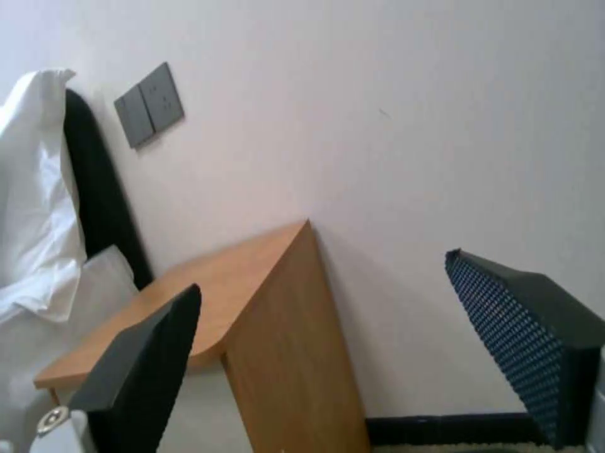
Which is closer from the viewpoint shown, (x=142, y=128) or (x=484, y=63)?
(x=484, y=63)

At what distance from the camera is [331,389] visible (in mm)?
583

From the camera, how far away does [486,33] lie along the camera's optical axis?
0.444 meters

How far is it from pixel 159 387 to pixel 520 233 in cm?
57.4

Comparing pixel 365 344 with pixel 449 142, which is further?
pixel 365 344

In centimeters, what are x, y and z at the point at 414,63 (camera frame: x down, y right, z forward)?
(-19.8, 17.7, 48.7)

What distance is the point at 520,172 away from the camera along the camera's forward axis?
477 millimetres

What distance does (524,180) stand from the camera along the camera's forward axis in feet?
1.571

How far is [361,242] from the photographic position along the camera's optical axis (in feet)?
1.985

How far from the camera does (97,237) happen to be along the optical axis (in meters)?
0.757

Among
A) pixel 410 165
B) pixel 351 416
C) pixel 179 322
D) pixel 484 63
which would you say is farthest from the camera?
pixel 351 416

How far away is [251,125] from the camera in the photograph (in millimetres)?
617

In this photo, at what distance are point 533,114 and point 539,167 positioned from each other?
62 mm

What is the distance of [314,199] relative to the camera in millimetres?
614

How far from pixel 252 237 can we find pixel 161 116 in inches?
11.42

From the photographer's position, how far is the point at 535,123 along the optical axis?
45.4 cm

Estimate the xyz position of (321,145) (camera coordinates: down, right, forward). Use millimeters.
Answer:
(-118, 32, 578)

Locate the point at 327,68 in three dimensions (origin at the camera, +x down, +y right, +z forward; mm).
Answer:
(-210, 41, 537)

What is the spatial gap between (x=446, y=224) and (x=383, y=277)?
0.461ft

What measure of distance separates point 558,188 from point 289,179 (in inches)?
17.68

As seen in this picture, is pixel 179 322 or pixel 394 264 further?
pixel 394 264

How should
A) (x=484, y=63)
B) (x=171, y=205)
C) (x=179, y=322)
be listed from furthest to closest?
1. (x=171, y=205)
2. (x=484, y=63)
3. (x=179, y=322)

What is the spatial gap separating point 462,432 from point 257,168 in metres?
0.602
